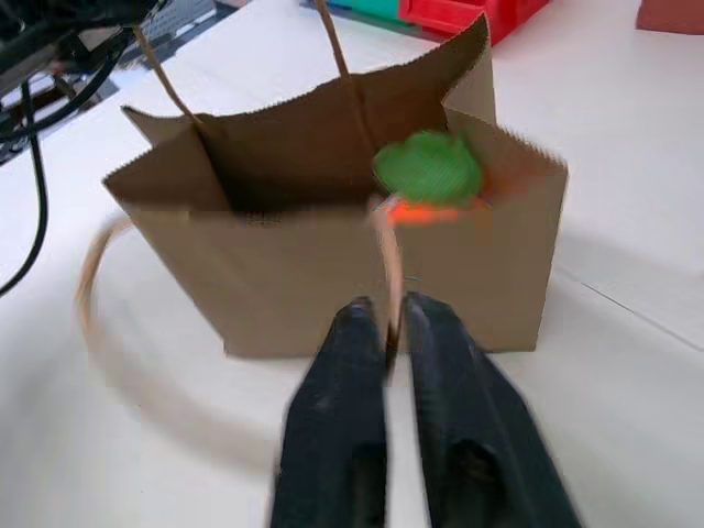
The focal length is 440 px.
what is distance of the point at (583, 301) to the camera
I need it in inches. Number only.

10.7

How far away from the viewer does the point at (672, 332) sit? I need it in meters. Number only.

0.246

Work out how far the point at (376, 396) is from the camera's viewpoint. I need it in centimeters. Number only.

6.4

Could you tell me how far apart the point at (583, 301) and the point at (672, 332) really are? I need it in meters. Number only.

0.048

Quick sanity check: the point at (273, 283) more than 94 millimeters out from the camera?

Yep

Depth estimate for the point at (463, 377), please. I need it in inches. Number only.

2.6

